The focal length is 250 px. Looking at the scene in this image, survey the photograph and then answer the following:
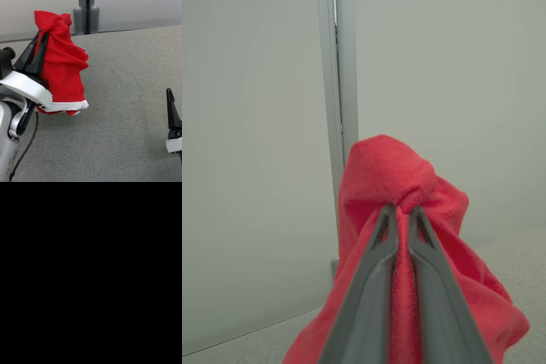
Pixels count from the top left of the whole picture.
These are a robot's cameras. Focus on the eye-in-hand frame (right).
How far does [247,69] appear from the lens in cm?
50.2

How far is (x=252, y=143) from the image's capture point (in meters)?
0.543

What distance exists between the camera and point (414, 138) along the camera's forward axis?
667 millimetres

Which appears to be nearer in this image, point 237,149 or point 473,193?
point 237,149

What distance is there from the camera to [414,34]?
0.581 metres

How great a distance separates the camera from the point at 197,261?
1.892ft

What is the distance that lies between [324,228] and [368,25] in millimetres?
481

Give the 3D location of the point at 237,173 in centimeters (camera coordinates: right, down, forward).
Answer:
(-25.1, -1.6, 55.1)

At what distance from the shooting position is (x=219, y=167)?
1.763ft

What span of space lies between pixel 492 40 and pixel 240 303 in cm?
94.8

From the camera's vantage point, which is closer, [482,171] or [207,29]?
[207,29]

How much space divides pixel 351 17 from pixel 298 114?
0.748 feet

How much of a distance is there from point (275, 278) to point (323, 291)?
0.139m

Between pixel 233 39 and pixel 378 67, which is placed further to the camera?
pixel 378 67

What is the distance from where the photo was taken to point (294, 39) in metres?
0.512

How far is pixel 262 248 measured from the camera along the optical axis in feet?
2.029

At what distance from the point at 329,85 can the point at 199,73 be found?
0.737 ft

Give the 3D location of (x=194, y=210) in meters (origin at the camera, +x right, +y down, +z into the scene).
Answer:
(-0.332, 0.059, 0.545)

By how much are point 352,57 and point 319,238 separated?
1.437 ft

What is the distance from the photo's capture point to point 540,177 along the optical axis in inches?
35.51

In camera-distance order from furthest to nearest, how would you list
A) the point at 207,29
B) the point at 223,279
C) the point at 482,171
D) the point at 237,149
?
the point at 482,171, the point at 223,279, the point at 237,149, the point at 207,29

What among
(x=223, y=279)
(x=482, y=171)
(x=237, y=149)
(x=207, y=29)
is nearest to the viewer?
(x=207, y=29)

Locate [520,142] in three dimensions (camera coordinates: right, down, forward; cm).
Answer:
(54.6, -14.2, 79.9)
